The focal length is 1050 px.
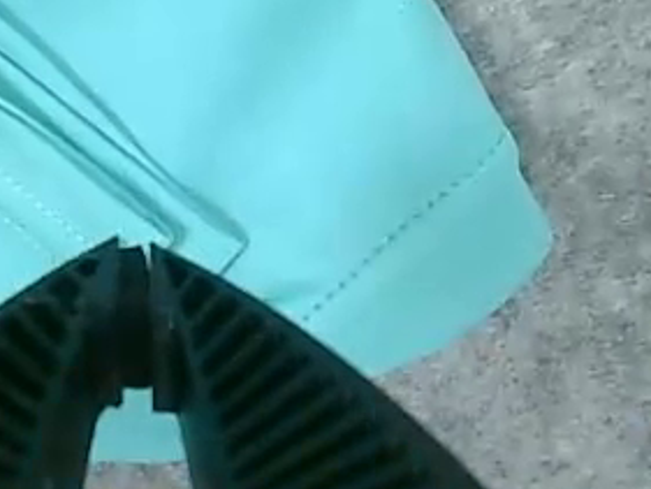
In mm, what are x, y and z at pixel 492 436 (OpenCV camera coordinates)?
(36, 42, 245)

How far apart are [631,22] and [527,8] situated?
2.0 centimetres

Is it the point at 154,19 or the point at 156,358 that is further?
the point at 154,19

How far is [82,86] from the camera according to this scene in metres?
0.193

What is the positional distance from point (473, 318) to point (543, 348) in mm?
26

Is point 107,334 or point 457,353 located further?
point 457,353

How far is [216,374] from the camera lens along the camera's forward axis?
0.111 m

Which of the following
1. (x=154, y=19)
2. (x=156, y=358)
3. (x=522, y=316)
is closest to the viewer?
(x=156, y=358)

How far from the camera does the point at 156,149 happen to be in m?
0.199

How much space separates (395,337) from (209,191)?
0.155 ft

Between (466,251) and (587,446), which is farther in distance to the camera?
(587,446)

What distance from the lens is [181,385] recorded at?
0.117 m

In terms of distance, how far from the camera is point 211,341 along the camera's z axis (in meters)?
0.116

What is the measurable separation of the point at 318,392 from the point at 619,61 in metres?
0.123

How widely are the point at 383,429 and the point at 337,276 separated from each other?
0.356ft

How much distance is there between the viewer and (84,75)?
192mm

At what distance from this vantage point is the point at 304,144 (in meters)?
0.201

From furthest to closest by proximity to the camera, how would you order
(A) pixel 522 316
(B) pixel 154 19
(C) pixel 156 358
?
(A) pixel 522 316 > (B) pixel 154 19 > (C) pixel 156 358

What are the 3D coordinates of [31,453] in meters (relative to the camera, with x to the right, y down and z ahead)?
(-0.027, 0.019, 0.096)

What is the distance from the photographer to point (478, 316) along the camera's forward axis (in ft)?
0.710

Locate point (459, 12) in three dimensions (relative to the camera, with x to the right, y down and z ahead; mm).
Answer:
(25, -43, 197)

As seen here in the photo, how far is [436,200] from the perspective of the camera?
20.7cm
